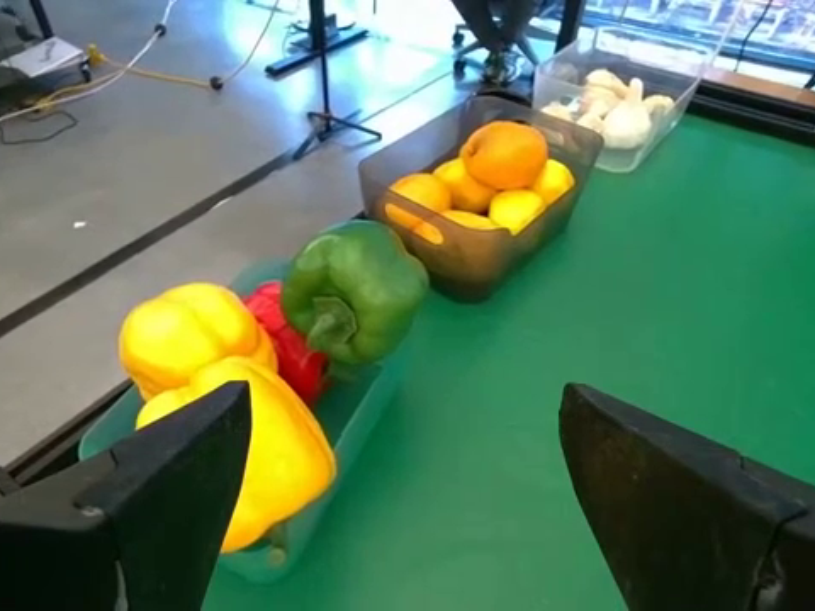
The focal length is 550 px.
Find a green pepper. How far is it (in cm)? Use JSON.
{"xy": [357, 282], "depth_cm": 28.5}
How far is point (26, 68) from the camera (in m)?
2.533
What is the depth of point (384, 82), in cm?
267.4
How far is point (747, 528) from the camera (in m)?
0.064
